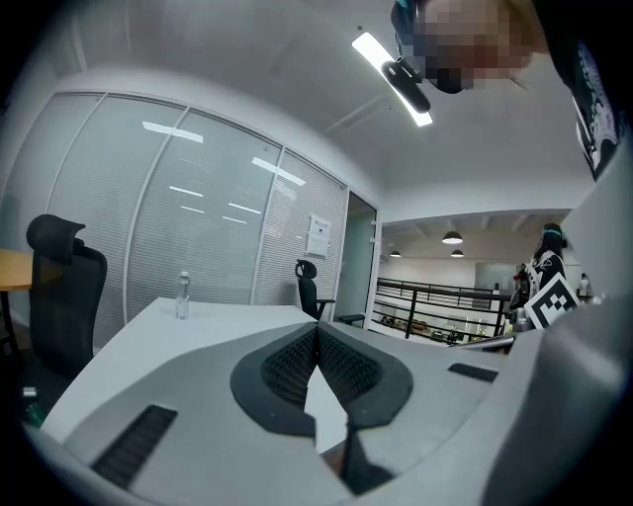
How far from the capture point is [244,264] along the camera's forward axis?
1261 mm

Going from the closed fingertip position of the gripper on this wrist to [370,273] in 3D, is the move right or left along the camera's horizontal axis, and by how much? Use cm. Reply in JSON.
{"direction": "right", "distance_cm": 98.7}

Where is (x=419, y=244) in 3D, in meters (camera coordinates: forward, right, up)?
(4.531, 3.633, 0.227)

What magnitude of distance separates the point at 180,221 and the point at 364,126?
3.082 meters

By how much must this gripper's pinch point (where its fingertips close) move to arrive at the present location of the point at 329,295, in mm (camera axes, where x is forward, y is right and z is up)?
(1784, 191, -520)

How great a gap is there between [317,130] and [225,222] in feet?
5.962

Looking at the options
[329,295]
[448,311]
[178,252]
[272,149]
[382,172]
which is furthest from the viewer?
[382,172]

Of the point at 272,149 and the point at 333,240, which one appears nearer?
the point at 272,149

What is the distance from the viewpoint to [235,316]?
30.15 inches

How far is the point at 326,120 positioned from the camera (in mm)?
1895

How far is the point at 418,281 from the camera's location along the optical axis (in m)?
4.600

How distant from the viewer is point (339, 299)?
252.8 cm

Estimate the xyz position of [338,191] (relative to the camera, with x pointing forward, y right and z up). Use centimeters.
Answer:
(202.6, 34.4, 85.6)

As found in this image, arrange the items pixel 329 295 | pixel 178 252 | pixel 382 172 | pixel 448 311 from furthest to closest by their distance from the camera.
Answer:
pixel 382 172 > pixel 448 311 > pixel 329 295 > pixel 178 252

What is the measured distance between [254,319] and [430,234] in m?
5.769

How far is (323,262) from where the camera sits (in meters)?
1.836

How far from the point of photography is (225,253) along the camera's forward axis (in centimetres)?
115.8

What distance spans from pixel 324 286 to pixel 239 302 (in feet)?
3.329

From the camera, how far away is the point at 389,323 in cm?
278.8

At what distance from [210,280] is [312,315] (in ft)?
2.912

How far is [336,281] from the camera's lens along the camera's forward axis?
1.945 metres

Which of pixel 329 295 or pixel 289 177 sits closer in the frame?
pixel 289 177

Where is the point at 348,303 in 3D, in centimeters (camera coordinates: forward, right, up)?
(251.3, 60.0, -93.3)

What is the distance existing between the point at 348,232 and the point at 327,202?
37.98 inches

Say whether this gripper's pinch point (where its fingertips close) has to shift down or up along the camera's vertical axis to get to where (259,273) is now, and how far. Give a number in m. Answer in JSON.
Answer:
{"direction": "down", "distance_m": 0.155}

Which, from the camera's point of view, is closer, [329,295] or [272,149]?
[272,149]

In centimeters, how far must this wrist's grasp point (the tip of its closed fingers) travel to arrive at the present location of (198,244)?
132.0
